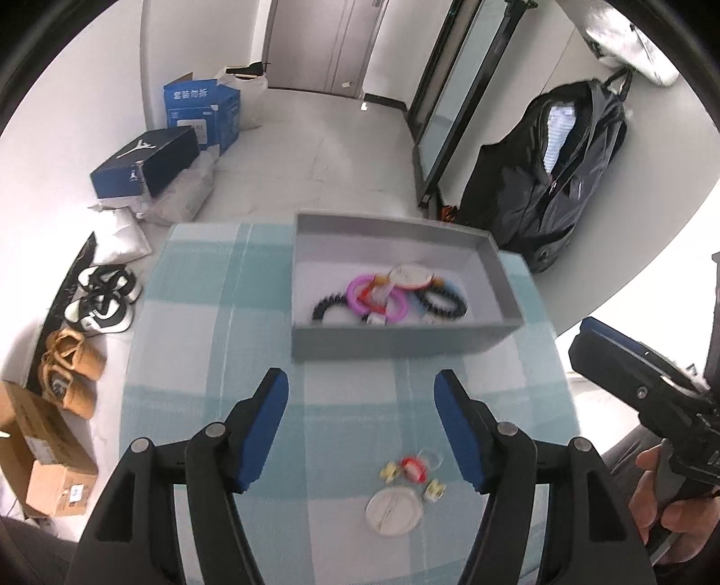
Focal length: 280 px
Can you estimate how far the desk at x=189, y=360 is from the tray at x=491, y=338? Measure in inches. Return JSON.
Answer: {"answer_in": 9.4}
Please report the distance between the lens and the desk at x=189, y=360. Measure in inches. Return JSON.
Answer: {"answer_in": 7.0}
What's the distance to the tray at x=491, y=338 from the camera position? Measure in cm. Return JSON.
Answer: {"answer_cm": 21.1}
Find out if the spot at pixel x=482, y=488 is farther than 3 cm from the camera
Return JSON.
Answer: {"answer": true}
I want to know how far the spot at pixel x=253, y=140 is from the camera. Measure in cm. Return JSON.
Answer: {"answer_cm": 111.7}
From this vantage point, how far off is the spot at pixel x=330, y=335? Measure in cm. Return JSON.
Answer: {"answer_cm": 16.5}
